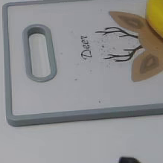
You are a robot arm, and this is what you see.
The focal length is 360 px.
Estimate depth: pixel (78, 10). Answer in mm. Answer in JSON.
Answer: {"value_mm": 562}
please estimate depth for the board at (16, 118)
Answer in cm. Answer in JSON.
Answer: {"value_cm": 41.7}
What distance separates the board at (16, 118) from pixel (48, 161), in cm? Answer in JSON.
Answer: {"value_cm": 6.3}
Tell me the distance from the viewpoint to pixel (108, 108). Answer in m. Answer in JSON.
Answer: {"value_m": 0.437}
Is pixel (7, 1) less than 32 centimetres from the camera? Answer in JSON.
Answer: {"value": false}
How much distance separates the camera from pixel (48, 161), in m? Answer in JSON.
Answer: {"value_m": 0.392}
